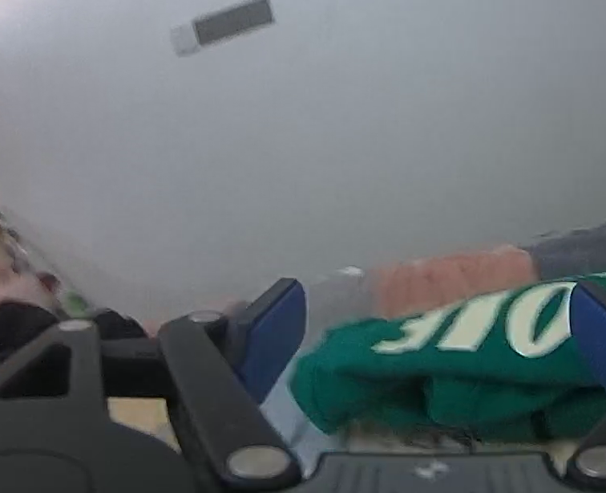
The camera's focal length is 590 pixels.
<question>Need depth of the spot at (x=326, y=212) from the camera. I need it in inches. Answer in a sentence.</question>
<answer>Looking through the camera, the spot at (x=326, y=212) is about 76.3 inches away.</answer>
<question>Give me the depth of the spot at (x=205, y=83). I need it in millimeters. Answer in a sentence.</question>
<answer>In this image, the depth of the spot at (x=205, y=83) is roughly 1853 millimeters.</answer>
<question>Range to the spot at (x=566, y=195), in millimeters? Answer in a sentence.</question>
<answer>Looking through the camera, the spot at (x=566, y=195) is about 1786 millimeters away.</answer>
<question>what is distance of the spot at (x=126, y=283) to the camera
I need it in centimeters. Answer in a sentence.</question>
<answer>From where the picture was taken, the spot at (x=126, y=283) is about 216.3 centimeters away.</answer>
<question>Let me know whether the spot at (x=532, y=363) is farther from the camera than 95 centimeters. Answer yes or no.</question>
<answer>No.</answer>
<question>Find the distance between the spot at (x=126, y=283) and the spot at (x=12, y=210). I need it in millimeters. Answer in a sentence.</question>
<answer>A string stretched from the spot at (x=126, y=283) to the spot at (x=12, y=210) would measure 545 millimeters.</answer>
